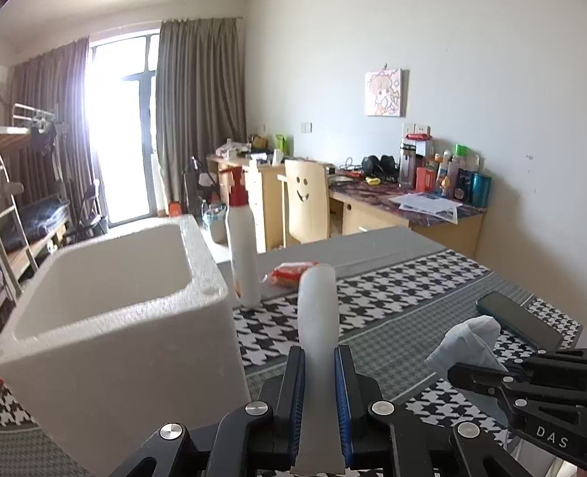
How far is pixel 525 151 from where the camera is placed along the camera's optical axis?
2.692ft

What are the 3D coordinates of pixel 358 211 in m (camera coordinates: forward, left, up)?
(1.029, -0.241, 0.104)

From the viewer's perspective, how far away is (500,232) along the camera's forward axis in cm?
99.7

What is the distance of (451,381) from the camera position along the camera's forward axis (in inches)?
6.00

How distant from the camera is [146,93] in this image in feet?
9.815

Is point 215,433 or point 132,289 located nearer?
point 215,433

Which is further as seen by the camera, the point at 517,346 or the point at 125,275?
the point at 517,346

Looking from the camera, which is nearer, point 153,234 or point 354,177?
point 153,234

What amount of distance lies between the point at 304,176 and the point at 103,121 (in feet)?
10.683

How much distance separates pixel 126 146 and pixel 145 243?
3.729 m

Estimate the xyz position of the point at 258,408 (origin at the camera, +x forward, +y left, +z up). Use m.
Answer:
(0.073, 0.012, -0.051)

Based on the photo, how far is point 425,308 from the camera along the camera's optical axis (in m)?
0.382

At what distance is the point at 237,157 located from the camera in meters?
2.724

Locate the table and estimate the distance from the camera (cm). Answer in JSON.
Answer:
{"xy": [407, 284], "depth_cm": 44.8}

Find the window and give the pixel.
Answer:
[120,128]

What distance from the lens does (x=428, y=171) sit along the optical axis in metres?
1.159

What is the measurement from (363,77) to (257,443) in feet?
6.314

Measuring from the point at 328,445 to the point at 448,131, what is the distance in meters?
1.427

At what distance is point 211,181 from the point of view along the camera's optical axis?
3.063 metres
